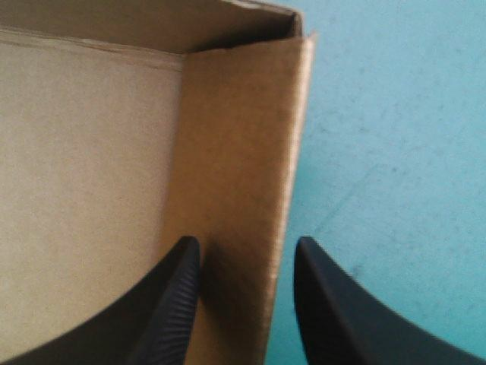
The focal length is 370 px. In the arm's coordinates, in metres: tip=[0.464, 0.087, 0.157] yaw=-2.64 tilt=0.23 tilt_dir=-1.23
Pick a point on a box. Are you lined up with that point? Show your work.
Box: at (153, 114)
Where the gripper would land: (246, 263)
Gap right in the image ≈ -0.043 m
Gap up in the image ≈ 0.047 m
Image right, in the arm's axes = (cos(yaw), sin(yaw)) = (cos(-2.64), sin(-2.64)) = (-0.877, -0.481)
Image up, in the arm's axes = (-sin(yaw), cos(yaw)) = (0.481, -0.877)
Move = gap right * image right + gap up * image up = -0.043 * (-0.877, -0.481) + 0.047 * (0.481, -0.877) = (0.060, -0.021) m
Target = tip + move = (0.464, 0.087) + (0.060, -0.021) = (0.524, 0.066) m
Distance to move = sqrt(0.060^2 + (-0.021)^2) = 0.064 m
Lined up (within 0.02 m)? 0.064 >= 0.02, so no
